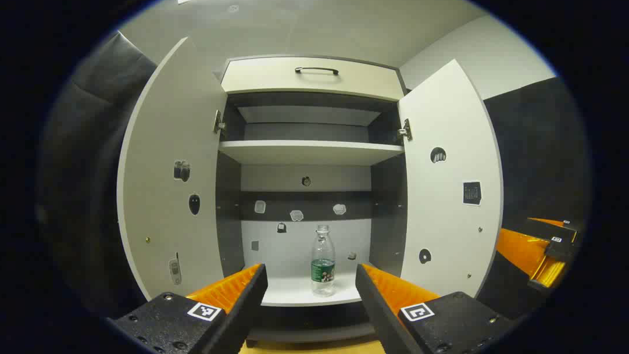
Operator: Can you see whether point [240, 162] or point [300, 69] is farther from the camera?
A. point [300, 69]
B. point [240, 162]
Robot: B.
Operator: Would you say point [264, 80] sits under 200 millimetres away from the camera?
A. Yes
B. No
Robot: B.
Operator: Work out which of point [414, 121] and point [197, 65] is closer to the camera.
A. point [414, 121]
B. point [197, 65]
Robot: B.
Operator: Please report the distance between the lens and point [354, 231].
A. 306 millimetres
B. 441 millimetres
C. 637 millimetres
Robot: C.
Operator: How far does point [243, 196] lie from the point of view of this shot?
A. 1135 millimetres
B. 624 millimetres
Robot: B.
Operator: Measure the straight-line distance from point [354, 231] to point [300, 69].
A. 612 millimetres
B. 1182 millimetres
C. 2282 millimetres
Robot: A.
